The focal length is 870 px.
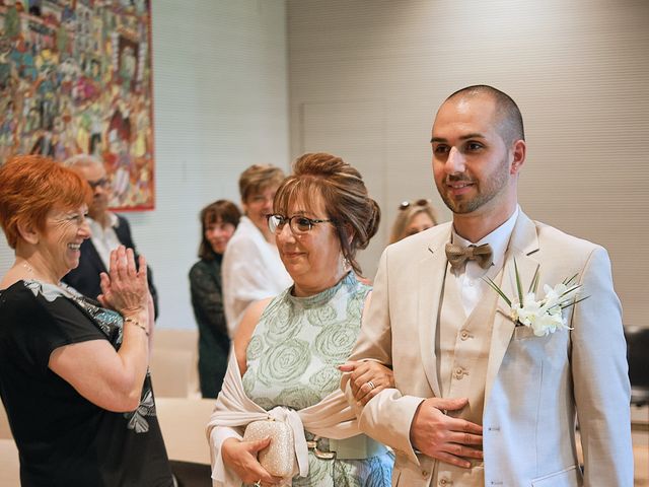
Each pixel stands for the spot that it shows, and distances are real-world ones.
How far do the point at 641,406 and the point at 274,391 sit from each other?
235 centimetres

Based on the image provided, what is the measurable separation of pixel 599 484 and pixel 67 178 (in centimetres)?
170

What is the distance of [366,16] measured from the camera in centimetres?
496

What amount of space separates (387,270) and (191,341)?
3.44 meters

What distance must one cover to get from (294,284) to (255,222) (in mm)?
1956

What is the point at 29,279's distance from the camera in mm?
2453

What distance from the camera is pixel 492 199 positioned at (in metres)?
1.92

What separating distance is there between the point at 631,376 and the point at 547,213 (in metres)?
0.89

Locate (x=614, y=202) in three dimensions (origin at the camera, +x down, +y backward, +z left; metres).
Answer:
(-0.19, -4.13, -1.37)

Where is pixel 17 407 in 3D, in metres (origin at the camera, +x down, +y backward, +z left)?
(0.46, -2.45, 0.86)

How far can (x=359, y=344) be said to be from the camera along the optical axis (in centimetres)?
217

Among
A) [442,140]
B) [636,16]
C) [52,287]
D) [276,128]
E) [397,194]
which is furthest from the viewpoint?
[276,128]

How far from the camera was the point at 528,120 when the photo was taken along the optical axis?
165 inches

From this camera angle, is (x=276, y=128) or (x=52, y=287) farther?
(x=276, y=128)

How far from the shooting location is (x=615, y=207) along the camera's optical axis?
13.6ft

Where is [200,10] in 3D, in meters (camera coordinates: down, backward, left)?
(-1.66, -6.22, 0.89)

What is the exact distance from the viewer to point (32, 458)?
2471 mm

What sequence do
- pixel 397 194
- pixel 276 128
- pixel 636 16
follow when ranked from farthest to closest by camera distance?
1. pixel 276 128
2. pixel 397 194
3. pixel 636 16

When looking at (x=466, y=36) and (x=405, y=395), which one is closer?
(x=405, y=395)

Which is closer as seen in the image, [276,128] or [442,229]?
[442,229]

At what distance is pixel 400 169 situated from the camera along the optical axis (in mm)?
4777

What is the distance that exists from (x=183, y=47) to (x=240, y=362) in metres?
4.00

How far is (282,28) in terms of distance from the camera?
5.32m
